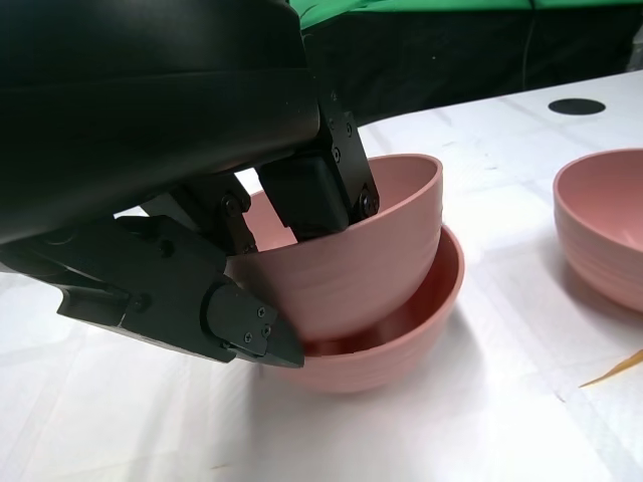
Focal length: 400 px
Distance of the surface at (305,328) from the lens?
13.8 cm

Distance of the surface at (72,337) from the lens?
25.5 cm

Distance of the surface at (281,345) from the lens?
12.7 cm

Distance of the surface at (269,105) from the lens?
7.6 cm

Distance of the surface at (279,289) from the lens?
12.7 cm

